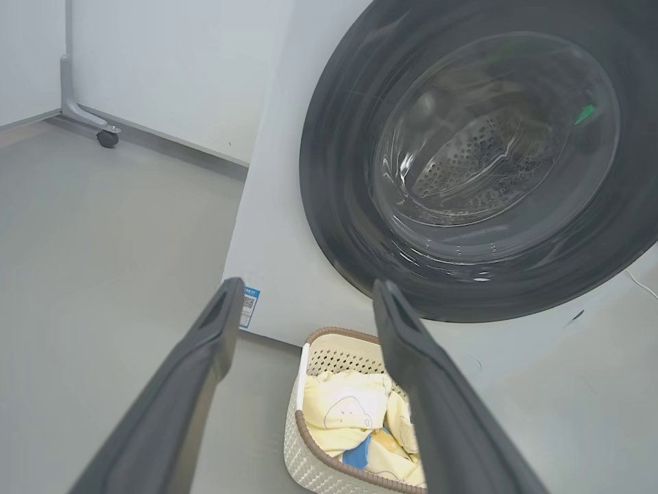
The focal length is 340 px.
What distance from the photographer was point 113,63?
0.957 meters

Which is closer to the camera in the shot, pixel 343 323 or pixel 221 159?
pixel 343 323

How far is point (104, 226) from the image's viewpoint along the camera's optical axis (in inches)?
29.70

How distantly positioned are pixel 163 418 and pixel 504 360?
709mm

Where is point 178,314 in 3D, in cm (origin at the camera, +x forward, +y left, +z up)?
(64.2, 29.4, -13.3)

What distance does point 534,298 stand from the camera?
0.505 m

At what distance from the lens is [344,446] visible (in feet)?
1.636

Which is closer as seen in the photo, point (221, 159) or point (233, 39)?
point (233, 39)

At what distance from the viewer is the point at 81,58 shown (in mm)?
946

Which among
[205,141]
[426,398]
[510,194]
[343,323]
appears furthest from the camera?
[205,141]

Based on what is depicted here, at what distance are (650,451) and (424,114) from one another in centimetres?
101.9

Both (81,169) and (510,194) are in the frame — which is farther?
(81,169)

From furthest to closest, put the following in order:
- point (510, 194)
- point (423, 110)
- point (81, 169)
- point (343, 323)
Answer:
point (81, 169), point (343, 323), point (510, 194), point (423, 110)

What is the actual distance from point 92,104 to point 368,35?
3.597 feet

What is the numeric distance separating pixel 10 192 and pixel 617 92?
114.3cm

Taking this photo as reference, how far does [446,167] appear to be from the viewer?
19.65 inches

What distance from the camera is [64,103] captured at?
0.990 meters

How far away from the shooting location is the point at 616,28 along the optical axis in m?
0.354

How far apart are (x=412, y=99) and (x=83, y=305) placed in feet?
2.110

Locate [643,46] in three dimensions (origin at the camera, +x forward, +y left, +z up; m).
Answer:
(0.355, -0.334, 0.213)

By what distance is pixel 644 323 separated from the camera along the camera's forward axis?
1.444 m

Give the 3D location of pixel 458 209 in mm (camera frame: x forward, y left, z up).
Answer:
(532, -199, 57)

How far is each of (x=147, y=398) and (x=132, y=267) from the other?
2.410 feet
